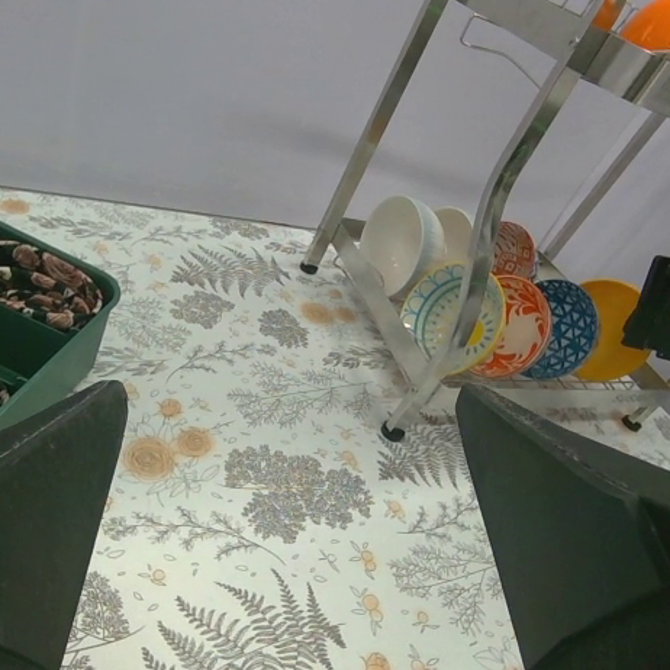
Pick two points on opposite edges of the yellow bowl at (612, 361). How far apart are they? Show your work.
Physical size ≈ 11.8 cm
Opposite edges: (610, 378), (618, 281)
Apparent size = √((618 − 610)² + (378 − 281)²) = 97 px
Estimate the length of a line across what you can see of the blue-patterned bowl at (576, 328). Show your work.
Physical size ≈ 10.4 cm
Opposite edges: (557, 376), (572, 283)
Apparent size = √((572 − 557)² + (376 − 283)²) = 94 px
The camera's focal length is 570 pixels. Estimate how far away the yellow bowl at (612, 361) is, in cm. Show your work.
Distance from the camera = focal length × physical size / apparent size = 570 × 11.8 / 97 = 69.3 cm
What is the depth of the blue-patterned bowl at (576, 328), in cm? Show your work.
Distance from the camera = focal length × physical size / apparent size = 570 × 10.4 / 94 = 63.1 cm
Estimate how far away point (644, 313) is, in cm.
58.2
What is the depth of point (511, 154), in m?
0.418
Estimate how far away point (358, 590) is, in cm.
42.1
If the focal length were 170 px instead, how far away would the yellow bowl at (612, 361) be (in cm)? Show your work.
Distance from the camera = focal length × physical size / apparent size = 170 × 11.8 / 97 = 20.7 cm
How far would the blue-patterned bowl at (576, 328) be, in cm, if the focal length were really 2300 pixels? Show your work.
Distance from the camera = focal length × physical size / apparent size = 2300 × 10.4 / 94 = 254.5 cm
